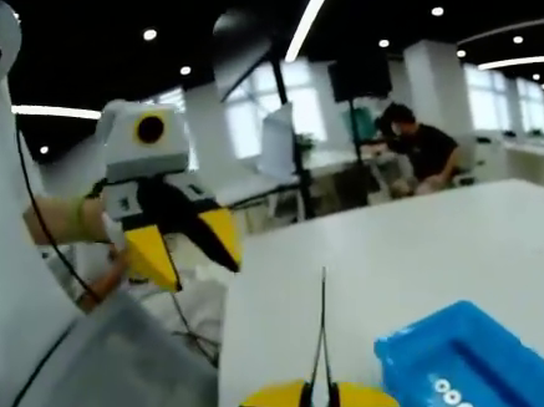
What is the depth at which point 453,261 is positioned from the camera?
0.366 m

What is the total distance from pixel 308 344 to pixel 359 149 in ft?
5.277

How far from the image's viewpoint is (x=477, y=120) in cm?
339.6

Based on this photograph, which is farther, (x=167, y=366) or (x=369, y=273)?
(x=369, y=273)

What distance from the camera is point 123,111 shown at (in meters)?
0.180

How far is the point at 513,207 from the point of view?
0.514 metres

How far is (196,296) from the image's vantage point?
32.36 inches

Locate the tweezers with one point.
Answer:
(323, 321)

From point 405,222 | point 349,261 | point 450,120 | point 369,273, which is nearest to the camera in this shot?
point 369,273

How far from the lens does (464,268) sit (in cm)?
33.7

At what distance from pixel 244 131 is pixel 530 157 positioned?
3.707m

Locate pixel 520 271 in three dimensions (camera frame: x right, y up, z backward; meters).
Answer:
(0.398, -0.091, -0.272)

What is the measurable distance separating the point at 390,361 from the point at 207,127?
12.803 feet

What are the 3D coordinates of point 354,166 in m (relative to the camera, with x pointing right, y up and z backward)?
(0.598, 0.290, -1.884)

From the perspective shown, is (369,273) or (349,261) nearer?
(369,273)

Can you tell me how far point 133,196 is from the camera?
0.592ft

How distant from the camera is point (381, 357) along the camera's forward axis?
181 millimetres

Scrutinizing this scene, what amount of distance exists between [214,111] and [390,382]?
3.916 meters
